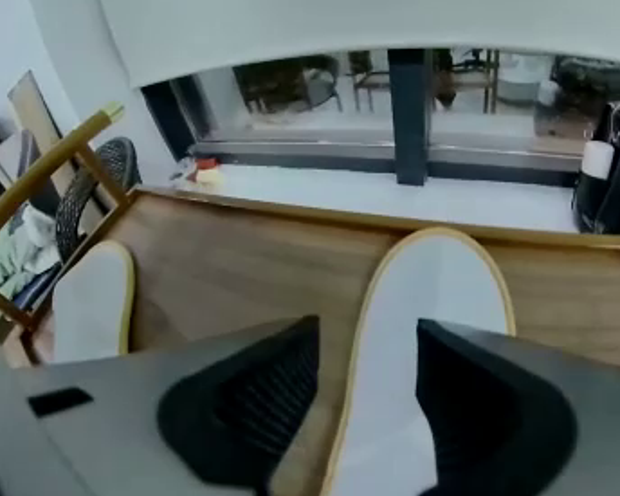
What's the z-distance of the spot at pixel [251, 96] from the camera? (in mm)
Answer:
1121
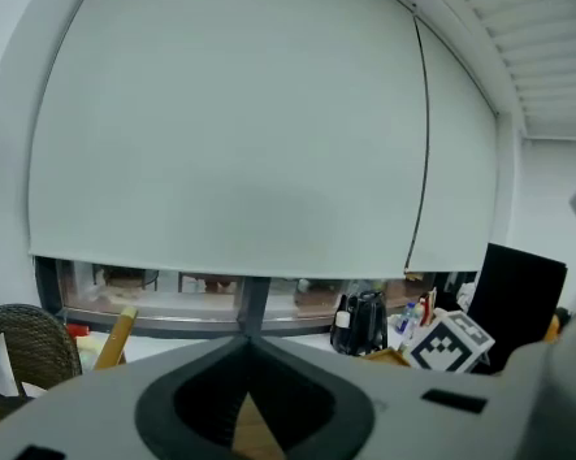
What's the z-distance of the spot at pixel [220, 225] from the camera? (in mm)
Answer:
614
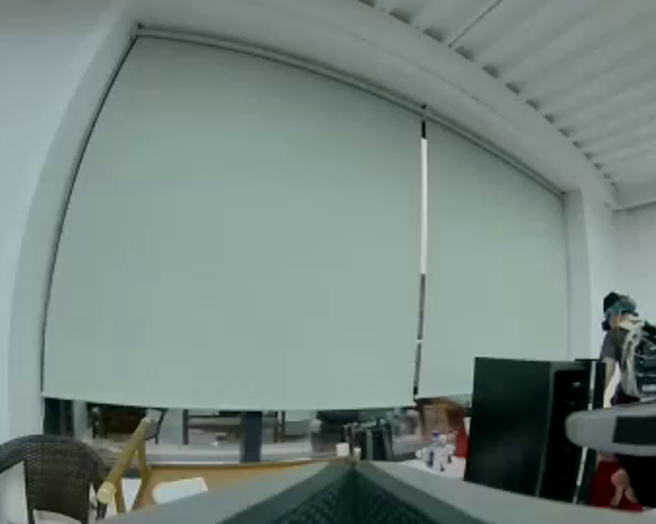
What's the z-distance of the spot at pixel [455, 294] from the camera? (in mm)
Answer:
1672
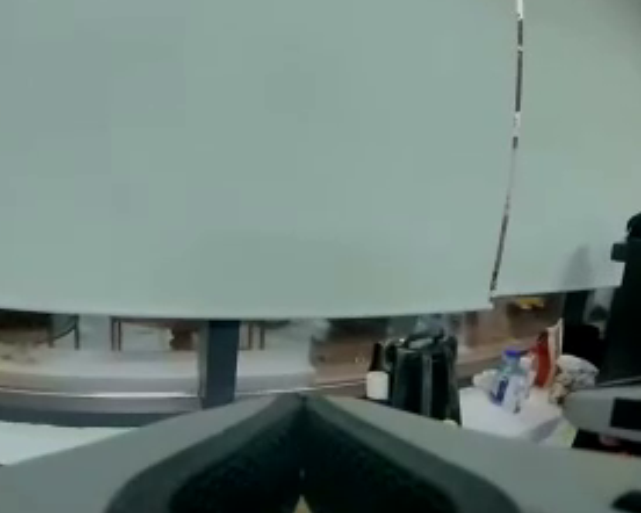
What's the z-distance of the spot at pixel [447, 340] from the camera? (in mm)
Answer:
1007
